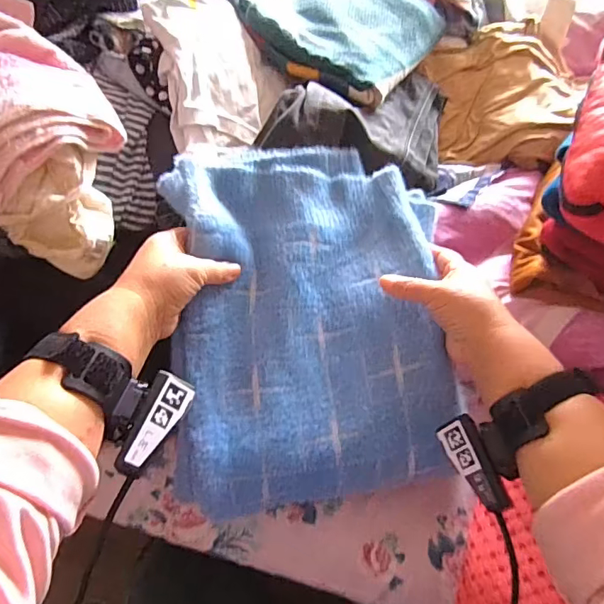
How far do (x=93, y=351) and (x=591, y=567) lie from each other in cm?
31.8

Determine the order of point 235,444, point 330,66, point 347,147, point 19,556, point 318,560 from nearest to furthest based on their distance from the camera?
point 19,556
point 235,444
point 318,560
point 347,147
point 330,66

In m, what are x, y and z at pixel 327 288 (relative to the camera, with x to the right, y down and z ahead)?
(0.024, -0.013, 0.442)

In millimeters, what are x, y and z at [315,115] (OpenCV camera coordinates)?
(14, -195, 497)

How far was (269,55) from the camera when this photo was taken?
587mm

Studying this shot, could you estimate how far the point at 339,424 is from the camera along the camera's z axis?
0.396 meters

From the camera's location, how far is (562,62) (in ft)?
2.330

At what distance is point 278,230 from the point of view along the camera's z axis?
445mm

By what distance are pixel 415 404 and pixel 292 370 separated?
109 mm

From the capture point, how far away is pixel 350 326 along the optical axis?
0.430 m

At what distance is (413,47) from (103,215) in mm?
453

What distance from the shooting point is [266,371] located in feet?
1.322

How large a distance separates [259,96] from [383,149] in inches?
6.32

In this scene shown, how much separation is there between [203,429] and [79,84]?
33.4 centimetres

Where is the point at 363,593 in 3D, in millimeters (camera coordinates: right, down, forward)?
(53, 253, 415)

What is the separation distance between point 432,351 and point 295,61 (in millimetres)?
387

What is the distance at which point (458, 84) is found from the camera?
26.29 inches

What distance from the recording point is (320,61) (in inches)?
22.11

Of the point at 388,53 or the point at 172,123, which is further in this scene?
the point at 388,53

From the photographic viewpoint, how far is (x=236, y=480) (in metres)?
0.375

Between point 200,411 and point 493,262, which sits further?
point 493,262

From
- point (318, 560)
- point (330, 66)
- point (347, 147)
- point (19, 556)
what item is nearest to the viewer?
point (19, 556)

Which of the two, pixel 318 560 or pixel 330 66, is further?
pixel 330 66
